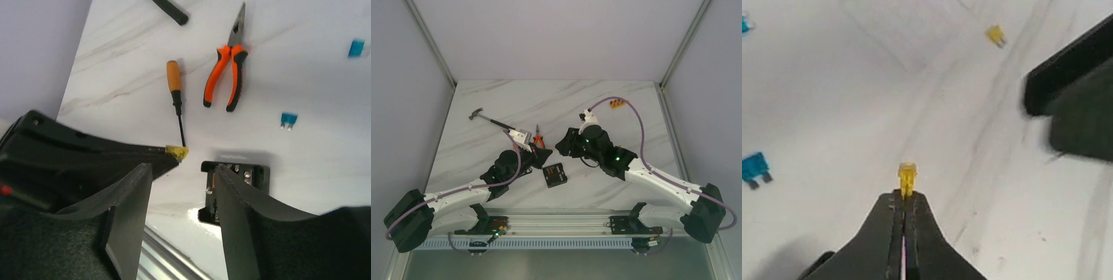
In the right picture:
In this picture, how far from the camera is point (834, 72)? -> ~36.8 cm.
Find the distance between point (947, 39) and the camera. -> ~44.9 cm.
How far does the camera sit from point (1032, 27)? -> ~52.6 cm.
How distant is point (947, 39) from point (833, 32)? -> ~10.8 cm.
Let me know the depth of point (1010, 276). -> ~36.2 cm.
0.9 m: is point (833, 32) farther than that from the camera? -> No.
